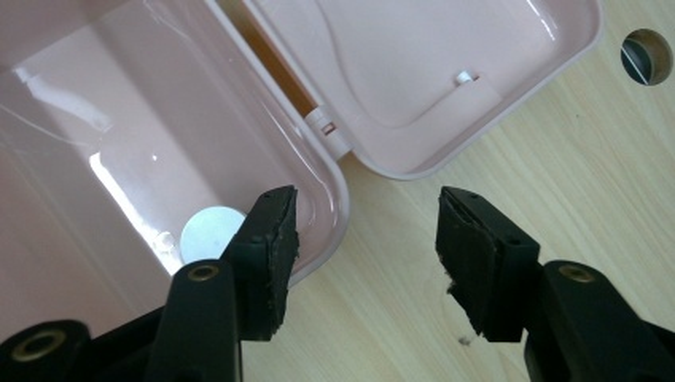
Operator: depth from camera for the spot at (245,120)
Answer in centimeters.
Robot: 24.6
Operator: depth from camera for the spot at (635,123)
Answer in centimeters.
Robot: 28.7
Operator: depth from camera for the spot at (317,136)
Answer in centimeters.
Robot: 12.4
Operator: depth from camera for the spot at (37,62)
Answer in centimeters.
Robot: 23.0
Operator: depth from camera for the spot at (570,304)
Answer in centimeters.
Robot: 5.7
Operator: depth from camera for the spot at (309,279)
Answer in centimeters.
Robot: 24.7
